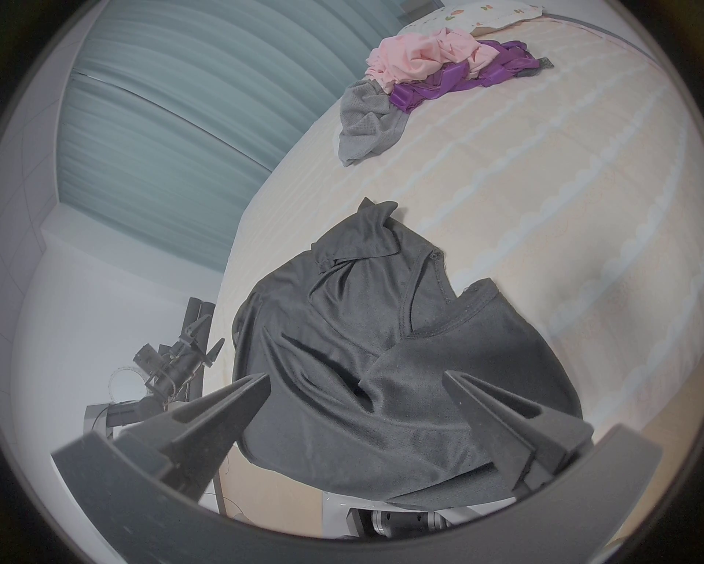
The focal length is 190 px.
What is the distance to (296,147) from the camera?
0.925m

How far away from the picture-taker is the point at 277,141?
1.174 m

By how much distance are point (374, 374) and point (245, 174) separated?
1.783 metres

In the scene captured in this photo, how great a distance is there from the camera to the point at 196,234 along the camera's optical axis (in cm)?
173.4

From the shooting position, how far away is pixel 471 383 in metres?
0.070

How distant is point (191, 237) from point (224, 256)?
0.477 metres

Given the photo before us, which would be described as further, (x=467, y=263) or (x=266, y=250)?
(x=266, y=250)

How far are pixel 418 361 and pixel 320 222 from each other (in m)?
0.303

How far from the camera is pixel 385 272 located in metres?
0.214

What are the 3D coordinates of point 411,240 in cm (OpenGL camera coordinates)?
(6.6, 4.6, -20.4)

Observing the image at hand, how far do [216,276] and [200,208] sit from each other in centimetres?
107.1

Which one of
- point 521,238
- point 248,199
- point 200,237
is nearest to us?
point 521,238

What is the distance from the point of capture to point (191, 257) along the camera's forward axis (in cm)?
198.1

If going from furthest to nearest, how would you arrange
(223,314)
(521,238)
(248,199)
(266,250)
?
1. (248,199)
2. (223,314)
3. (266,250)
4. (521,238)

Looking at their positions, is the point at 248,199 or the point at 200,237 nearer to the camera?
the point at 248,199

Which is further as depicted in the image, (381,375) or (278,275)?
(278,275)

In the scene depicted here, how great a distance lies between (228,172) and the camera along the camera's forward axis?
128.5 centimetres

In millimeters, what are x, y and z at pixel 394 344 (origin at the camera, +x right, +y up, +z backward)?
(42, -61, -176)

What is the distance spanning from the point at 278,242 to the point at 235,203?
1519 mm

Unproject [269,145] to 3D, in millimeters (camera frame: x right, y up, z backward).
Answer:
(-628, 1037, -1187)

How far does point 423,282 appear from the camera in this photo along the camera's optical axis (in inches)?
7.11

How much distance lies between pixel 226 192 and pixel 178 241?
3.309ft

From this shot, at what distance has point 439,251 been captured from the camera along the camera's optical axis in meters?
0.178
